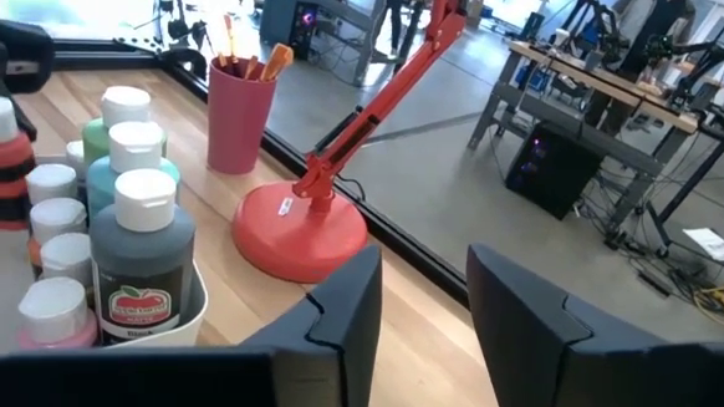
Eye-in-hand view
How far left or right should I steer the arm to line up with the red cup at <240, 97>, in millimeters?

left by 186 millimeters

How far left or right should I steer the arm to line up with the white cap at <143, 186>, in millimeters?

left by 138 millimeters

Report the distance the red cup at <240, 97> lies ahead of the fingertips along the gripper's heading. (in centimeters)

37.2 centimeters

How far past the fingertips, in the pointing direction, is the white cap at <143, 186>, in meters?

0.096 meters

